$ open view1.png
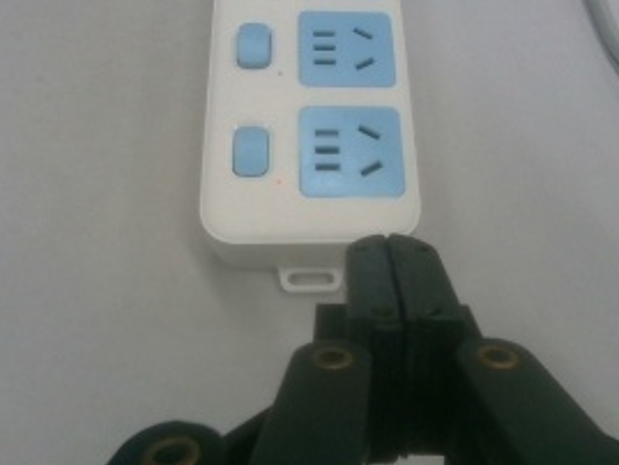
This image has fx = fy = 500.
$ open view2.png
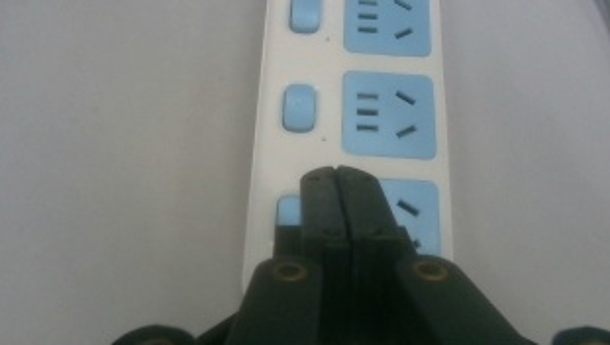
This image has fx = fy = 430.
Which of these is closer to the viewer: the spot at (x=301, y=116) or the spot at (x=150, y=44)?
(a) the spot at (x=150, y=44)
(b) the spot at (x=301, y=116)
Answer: (b) the spot at (x=301, y=116)
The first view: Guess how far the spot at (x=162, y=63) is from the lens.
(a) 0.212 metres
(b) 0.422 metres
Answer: (a) 0.212 metres
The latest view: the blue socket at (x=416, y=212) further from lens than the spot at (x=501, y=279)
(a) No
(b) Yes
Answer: (a) No
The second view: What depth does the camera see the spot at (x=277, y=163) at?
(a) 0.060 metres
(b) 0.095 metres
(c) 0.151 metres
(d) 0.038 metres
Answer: (c) 0.151 metres
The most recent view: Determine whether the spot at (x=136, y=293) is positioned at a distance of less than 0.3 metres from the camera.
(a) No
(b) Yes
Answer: (b) Yes
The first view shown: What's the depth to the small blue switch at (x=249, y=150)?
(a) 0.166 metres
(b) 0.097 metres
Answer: (a) 0.166 metres
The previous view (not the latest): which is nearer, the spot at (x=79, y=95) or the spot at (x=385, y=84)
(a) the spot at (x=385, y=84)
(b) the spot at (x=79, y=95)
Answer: (a) the spot at (x=385, y=84)
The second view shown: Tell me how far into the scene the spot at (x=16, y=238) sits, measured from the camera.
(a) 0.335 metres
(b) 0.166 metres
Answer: (b) 0.166 metres
